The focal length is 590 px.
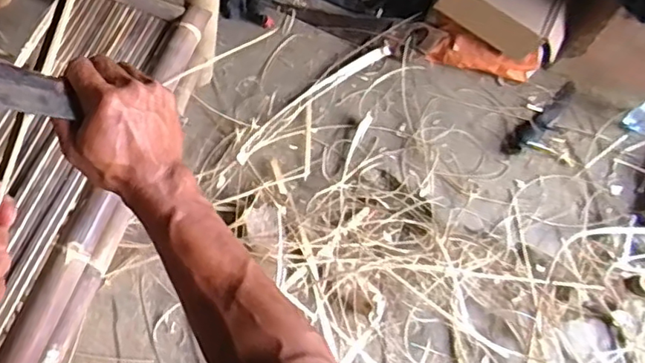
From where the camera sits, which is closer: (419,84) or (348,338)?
(348,338)

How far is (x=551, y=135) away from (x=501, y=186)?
7.22 inches

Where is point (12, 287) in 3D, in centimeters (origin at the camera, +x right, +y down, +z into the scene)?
(-55.2, 19.2, 96.9)

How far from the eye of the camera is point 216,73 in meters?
1.54

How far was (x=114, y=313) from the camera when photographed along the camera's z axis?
4.261 ft

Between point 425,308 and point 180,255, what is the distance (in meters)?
1.06

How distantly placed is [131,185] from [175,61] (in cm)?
78.9

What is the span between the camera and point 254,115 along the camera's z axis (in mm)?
1503

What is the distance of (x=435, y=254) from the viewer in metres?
1.45

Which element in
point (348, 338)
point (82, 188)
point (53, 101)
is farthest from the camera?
point (348, 338)

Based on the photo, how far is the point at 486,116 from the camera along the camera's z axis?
1.62m

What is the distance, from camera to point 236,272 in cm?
43.3

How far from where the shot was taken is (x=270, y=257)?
1331mm

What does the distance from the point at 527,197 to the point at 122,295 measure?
3.289 ft

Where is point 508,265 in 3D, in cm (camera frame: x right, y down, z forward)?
(41.9, 19.4, 152.2)

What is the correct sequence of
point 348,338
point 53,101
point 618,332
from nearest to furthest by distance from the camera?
point 53,101, point 348,338, point 618,332

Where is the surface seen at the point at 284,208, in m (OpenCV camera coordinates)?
(-0.101, 0.063, 1.421)

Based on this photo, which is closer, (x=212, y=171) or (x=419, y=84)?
(x=212, y=171)

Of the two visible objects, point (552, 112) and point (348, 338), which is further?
point (552, 112)

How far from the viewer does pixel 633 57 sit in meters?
1.59

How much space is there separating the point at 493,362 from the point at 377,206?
1.356ft

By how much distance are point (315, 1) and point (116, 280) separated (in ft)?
3.10

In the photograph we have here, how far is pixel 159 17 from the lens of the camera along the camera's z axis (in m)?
1.21
